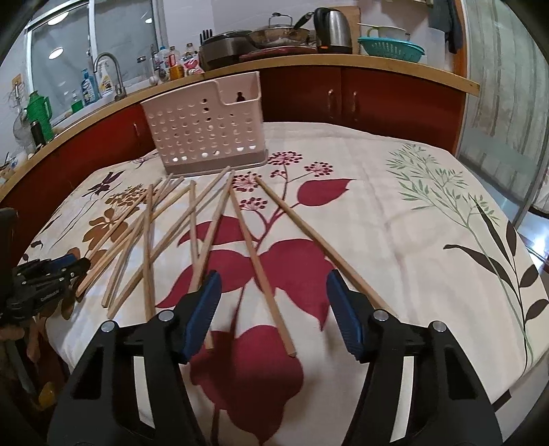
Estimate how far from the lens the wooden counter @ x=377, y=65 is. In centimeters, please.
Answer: 41.1 centimeters
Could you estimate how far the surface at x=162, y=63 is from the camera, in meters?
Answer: 0.942 meters
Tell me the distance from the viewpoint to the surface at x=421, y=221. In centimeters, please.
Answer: 19.8 centimeters
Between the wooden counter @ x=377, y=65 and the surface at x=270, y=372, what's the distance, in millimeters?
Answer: 668 millimeters
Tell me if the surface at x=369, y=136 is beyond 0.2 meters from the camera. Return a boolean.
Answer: true
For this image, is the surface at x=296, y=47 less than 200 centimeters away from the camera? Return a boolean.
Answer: true
